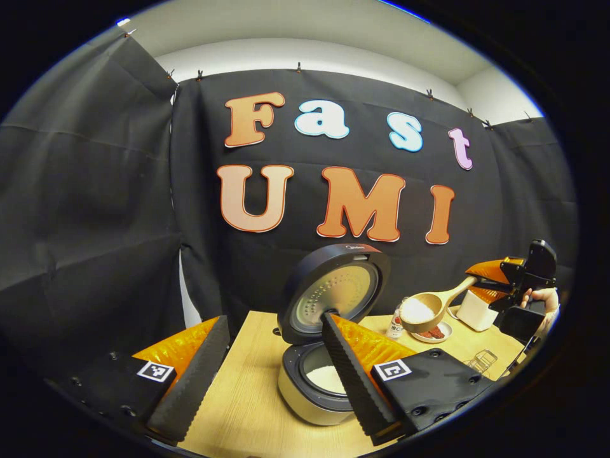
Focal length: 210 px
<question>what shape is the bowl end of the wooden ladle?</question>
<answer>Round and hollowed out.</answer>
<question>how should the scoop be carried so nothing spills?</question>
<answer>Keep it level and move slowly.</answer>
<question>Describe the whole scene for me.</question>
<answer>A light wood table stands in front of black curtains with big colourful letters on them. An open cooker sits on the table between two dark jaws with orange inserts. On the right, another hand-held gripper is holding a scoop, with a few small items on the table behind it.</answer>
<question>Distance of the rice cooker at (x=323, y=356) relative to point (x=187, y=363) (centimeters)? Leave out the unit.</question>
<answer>41.5</answer>
